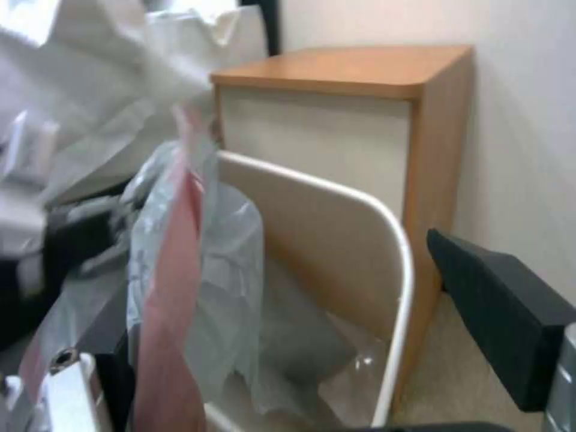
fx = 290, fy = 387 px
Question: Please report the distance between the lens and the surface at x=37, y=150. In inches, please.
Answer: Approximately 8.3 inches

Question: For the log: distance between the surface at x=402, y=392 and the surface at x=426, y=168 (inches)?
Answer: Approximately 13.2 inches

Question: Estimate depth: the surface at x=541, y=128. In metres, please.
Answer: Approximately 0.532 metres

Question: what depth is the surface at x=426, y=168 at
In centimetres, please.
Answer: Approximately 40.4 centimetres

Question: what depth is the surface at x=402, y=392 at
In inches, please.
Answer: Approximately 21.6 inches

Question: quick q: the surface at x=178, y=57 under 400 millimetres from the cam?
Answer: Nope

